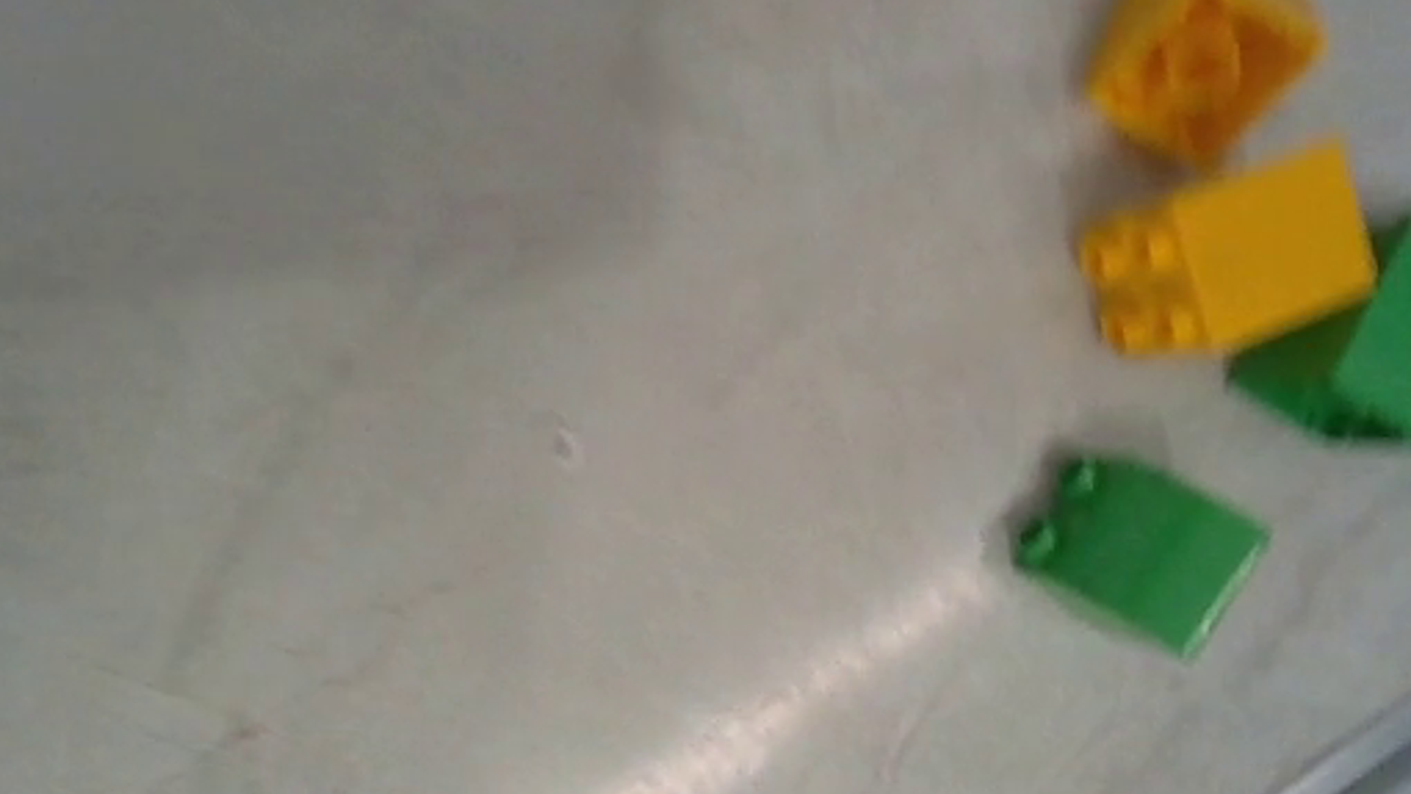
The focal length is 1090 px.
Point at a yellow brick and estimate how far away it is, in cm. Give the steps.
Position in the image: (1224, 247)
Endpoints: (1203, 180), (1254, 346)
Size in pixels = √((1254 - 1203)² + (346 - 180)²) = 174 px
Real size ≈ 3.4 cm
Depth = focal length · real size / size in pixels = 1090 · 3.4 / 174 = 21.3 cm
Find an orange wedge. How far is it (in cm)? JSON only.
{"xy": [1196, 37], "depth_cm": 21.5}
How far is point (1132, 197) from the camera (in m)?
0.239
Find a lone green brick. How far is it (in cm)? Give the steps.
Position in the image: (1141, 549)
Endpoints: (1050, 496), (1229, 596)
Size in pixels = √((1229 - 1050)² + (596 - 496)²) = 205 px
Real size ≈ 4.1 cm
Depth = focal length · real size / size in pixels = 1090 · 4.1 / 205 = 21.8 cm
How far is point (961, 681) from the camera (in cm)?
24.7
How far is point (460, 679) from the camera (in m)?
0.230
